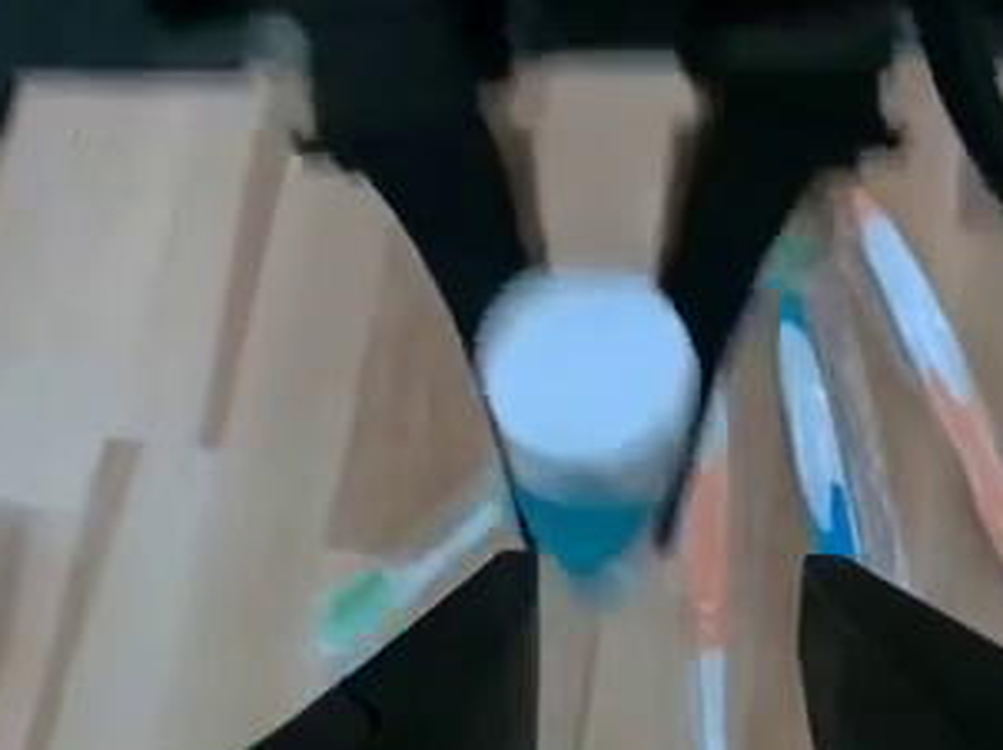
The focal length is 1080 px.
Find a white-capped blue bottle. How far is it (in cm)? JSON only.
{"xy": [586, 346], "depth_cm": 11.7}
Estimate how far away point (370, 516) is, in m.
0.330
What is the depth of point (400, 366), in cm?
34.2
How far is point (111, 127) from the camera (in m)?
0.395
